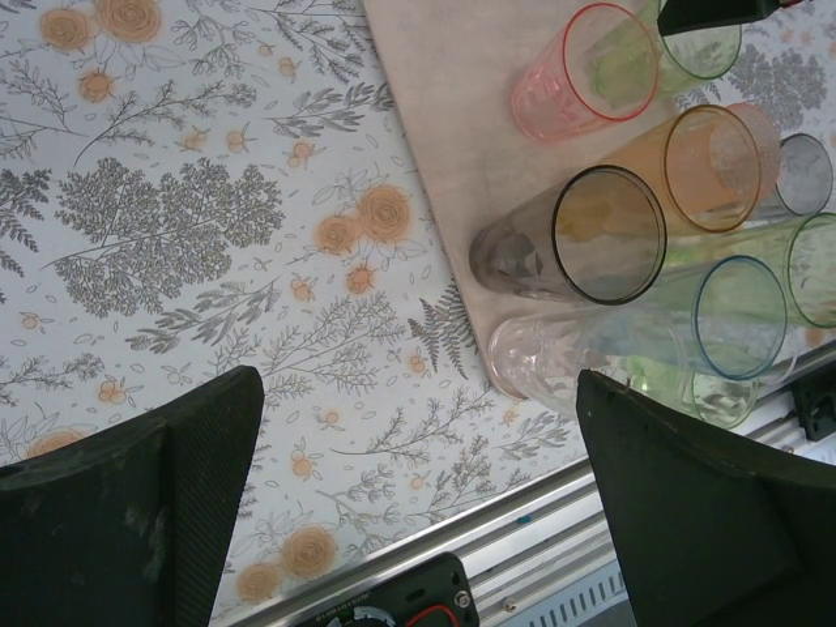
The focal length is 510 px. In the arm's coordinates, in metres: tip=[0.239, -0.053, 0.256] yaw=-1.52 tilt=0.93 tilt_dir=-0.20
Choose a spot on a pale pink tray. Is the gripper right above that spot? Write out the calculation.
Pale pink tray: at (453, 55)
Going straight down, the gripper lands at: (318, 346)
Error right in the image ≈ 0.108 m
Error up in the image ≈ 0.239 m
Image right, in the arm's axes = (cos(yaw), sin(yaw)) = (cos(-1.52), sin(-1.52)) = (0.051, -0.999)
Image up, in the arm's axes = (-sin(yaw), cos(yaw)) = (0.999, 0.051)
Move = error right * image right + error up * image up = 0.108 * (0.051, -0.999) + 0.239 * (0.999, 0.051) = (0.244, -0.096) m
Target = tip + move = (0.239, -0.053) + (0.244, -0.096) = (0.483, -0.149) m
Distance to move = sqrt(0.244^2 + (-0.096)^2) = 0.262 m
Lined up (within 0.02 m)? 0.262 >= 0.02, so no
